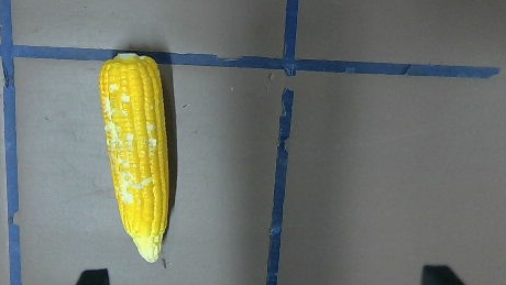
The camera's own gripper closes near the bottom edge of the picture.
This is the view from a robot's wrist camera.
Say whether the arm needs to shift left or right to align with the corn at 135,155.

Left, that's it.

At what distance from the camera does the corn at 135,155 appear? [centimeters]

Somewhere near 40.7 cm.

